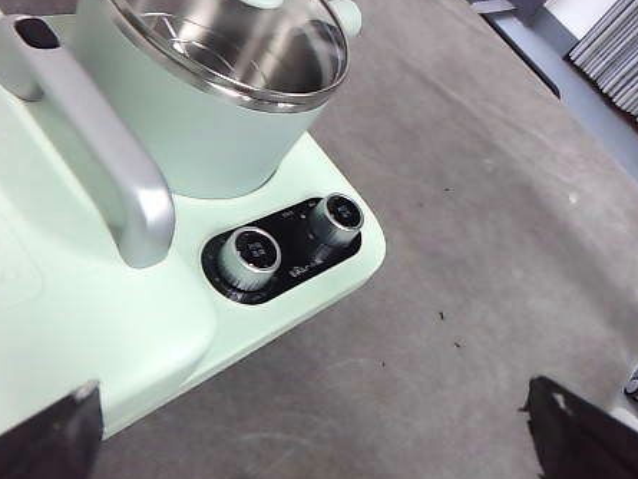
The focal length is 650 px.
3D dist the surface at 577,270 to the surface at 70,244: 21.6 inches
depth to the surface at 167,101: 13.5 inches
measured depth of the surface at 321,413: 16.6 inches
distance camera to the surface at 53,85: 11.8 inches
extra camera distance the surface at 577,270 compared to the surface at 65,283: 15.8 inches
